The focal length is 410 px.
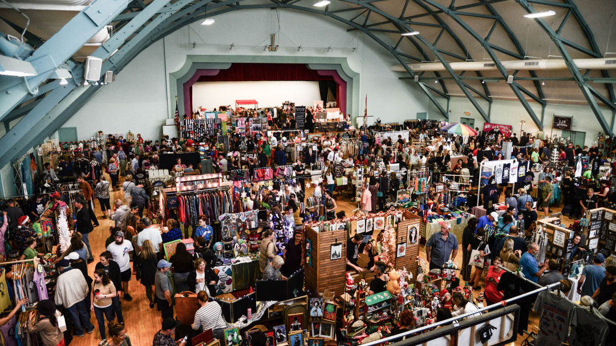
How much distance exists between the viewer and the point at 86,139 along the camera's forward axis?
53.7 ft

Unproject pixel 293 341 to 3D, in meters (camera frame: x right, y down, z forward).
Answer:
(-0.17, 1.96, 4.74)

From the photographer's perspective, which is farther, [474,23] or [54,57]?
[474,23]

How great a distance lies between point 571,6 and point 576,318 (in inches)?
434

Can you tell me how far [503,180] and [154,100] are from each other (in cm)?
1389

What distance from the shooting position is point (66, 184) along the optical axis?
9117mm

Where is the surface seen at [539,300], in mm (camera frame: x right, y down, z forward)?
(2692, 1484, 4742)

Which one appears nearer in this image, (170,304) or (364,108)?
(170,304)

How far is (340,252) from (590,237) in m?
4.47

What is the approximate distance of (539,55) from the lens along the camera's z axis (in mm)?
15031

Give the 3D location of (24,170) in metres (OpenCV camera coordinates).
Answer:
(-6.16, -0.06, 8.84)

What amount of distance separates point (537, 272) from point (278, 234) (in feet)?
13.4

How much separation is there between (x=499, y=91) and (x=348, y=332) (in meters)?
16.7

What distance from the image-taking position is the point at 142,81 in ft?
55.5

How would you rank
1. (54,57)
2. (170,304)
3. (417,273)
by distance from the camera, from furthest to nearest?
(417,273)
(170,304)
(54,57)

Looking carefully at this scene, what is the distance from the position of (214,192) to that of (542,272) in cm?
589

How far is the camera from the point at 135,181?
400 inches

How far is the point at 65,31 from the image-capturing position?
3.46 m

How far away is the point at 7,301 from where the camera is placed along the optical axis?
4.96 metres

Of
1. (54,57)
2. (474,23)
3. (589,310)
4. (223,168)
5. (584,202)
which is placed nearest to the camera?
(54,57)

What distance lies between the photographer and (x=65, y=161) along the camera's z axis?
436 inches

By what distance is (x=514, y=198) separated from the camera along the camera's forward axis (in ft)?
26.9

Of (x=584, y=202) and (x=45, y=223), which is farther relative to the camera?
(x=584, y=202)
